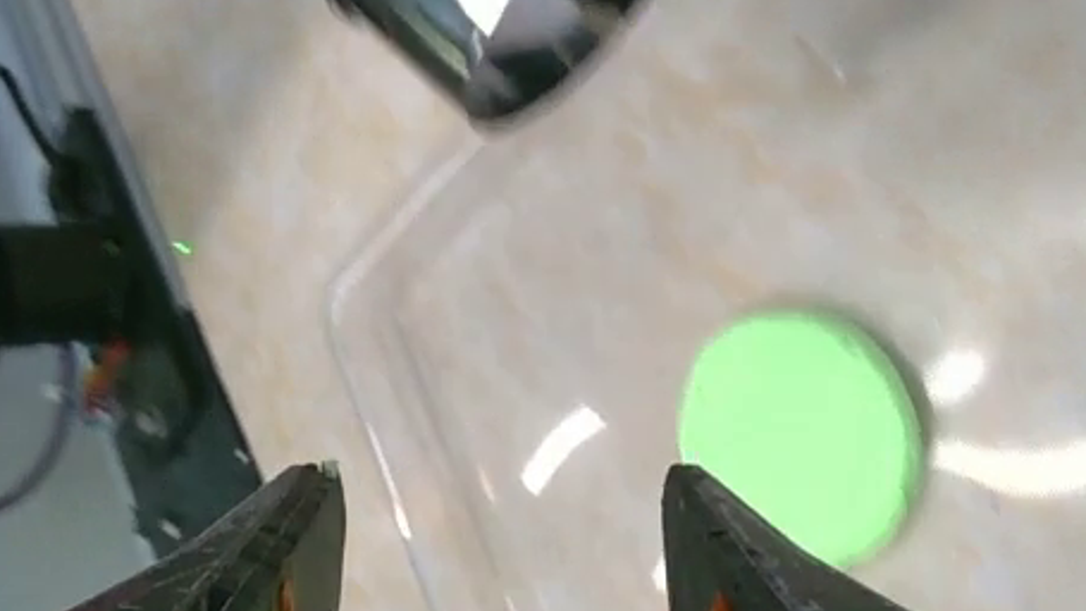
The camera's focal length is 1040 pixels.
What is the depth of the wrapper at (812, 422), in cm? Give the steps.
Real size ≈ 6.3 cm
Edges: (705, 344), (917, 499)
Apparent size = √((917 − 705)² + (499 − 344)²) = 263 px
Depth = focal length × real size / apparent size = 1040 × 6.3 / 263 = 24.9 cm
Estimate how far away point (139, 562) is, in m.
0.55
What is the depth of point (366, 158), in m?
0.38
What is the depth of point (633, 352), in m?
0.30
